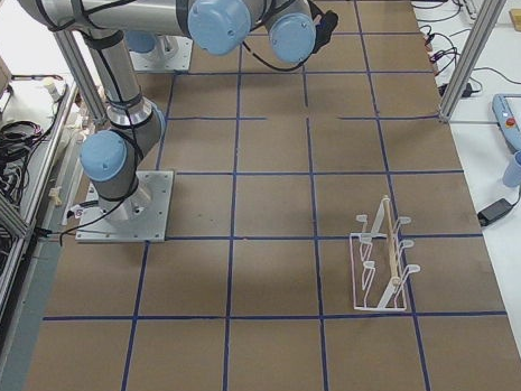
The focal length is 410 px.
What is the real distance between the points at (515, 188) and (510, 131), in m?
0.235
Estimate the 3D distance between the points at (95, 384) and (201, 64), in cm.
119.8
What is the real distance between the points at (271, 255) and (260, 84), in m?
0.723
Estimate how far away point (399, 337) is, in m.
1.032
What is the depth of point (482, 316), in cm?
105.7
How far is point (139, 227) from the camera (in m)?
1.185
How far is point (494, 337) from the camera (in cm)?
102.9
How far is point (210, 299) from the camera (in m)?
1.087
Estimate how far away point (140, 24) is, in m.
0.627
